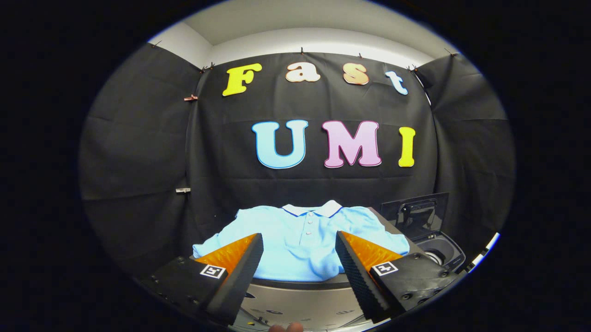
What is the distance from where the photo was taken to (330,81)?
84.3 centimetres

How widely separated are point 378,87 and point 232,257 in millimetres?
1248

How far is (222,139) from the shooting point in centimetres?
89.9

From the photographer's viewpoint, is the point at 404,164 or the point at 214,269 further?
the point at 404,164

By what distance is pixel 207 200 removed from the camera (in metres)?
0.912

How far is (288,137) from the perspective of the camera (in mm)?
889

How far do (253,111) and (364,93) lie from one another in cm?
76.7

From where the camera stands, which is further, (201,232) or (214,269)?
(201,232)

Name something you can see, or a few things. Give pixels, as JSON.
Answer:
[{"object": "washing machine", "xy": [440, 251]}]

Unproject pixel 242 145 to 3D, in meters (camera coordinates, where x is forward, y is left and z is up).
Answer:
(0.901, 0.356, 0.196)

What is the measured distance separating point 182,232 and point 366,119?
59.78 inches

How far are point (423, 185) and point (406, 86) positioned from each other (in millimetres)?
932

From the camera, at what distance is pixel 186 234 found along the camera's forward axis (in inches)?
29.63

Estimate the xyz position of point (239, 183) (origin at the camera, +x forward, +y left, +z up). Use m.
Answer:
(0.927, 0.381, -0.085)

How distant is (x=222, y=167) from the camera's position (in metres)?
0.919

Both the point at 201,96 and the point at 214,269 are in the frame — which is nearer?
the point at 214,269

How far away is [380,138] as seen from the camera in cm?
86.2

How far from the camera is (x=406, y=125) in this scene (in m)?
0.836
